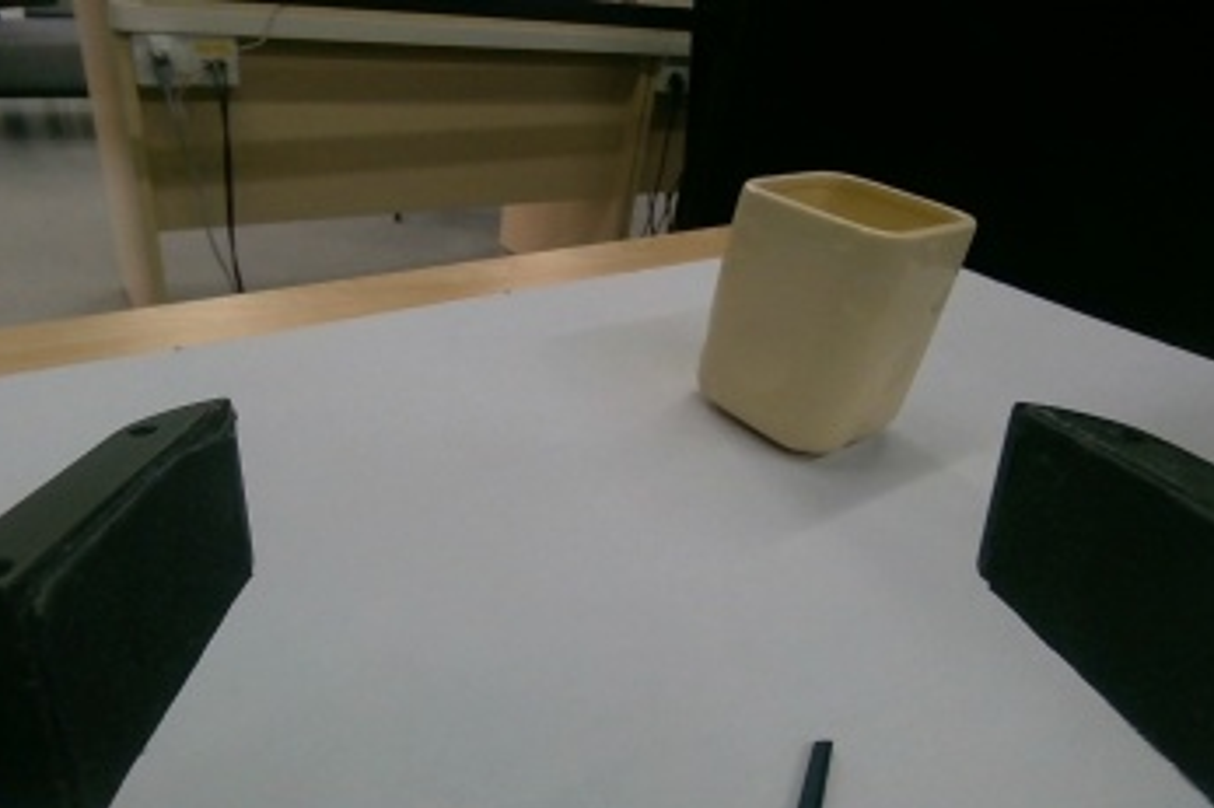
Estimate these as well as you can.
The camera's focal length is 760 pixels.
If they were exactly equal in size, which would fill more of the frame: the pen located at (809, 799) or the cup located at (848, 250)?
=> the pen
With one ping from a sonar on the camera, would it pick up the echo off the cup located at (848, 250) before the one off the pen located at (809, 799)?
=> no
